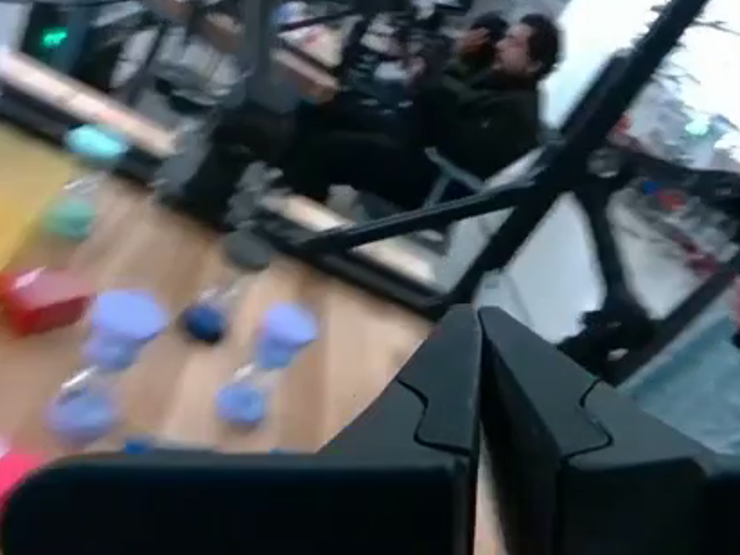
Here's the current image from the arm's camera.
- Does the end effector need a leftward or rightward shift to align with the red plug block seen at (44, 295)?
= left
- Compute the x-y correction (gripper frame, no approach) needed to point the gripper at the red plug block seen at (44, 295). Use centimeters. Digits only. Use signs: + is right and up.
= [-29.3, -13.5]
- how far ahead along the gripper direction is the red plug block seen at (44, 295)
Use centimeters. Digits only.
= 29.7
